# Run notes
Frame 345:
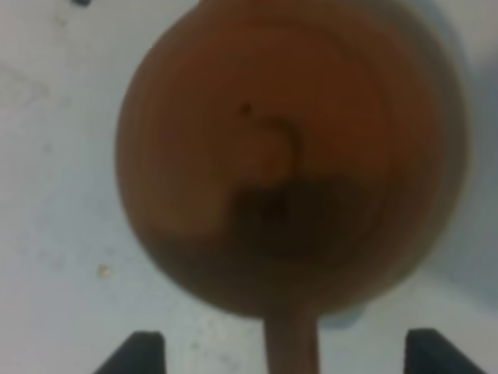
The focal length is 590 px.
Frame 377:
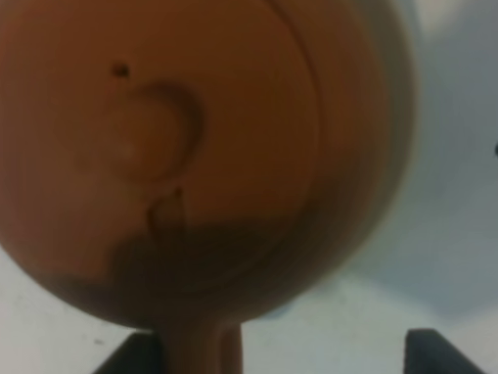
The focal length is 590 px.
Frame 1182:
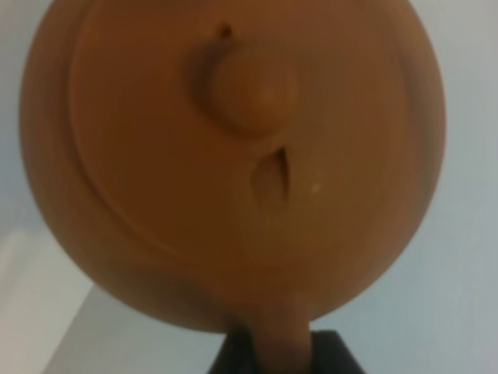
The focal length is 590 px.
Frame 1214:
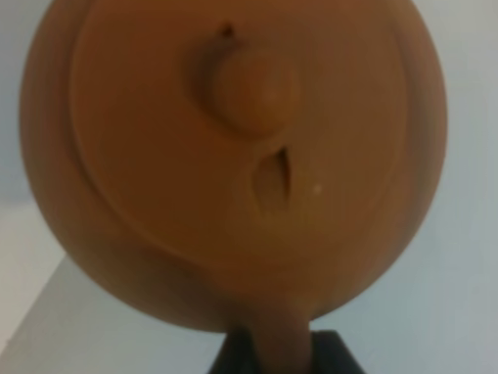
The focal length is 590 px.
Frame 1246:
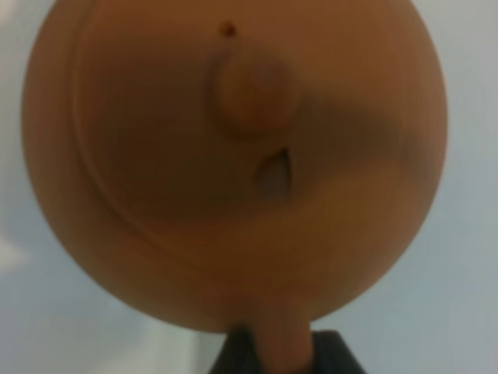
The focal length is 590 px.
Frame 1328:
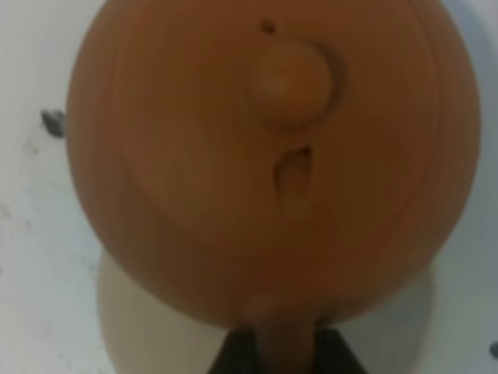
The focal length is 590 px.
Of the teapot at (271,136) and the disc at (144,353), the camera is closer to the teapot.
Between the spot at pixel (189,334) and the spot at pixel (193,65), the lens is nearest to the spot at pixel (193,65).
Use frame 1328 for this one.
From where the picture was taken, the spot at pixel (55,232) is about 8 inches away.
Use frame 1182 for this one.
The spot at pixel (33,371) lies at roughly 12 inches from the camera.
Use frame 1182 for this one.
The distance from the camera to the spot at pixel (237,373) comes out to 4 inches.
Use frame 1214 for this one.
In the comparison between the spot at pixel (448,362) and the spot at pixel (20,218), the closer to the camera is the spot at pixel (20,218).
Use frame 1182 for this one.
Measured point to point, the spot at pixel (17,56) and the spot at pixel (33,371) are 7 inches apart.
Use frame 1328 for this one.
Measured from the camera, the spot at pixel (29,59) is 9 inches away.
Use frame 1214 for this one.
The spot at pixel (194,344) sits 13 inches from the camera.
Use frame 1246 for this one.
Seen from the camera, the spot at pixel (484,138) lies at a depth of 12 inches.
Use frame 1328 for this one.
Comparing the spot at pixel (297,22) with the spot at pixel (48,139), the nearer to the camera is the spot at pixel (297,22).
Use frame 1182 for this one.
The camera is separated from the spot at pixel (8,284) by 10 inches.
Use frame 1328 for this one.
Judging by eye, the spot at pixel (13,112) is 9 inches from the camera.
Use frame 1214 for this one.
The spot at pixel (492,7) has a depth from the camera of 13 inches.
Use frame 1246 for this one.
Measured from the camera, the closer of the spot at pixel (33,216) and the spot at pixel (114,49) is the spot at pixel (114,49).
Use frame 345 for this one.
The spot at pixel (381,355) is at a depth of 8 inches.
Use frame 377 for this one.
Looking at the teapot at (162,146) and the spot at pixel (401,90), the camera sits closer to the teapot at (162,146).
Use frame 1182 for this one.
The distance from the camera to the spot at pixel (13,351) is 11 inches.
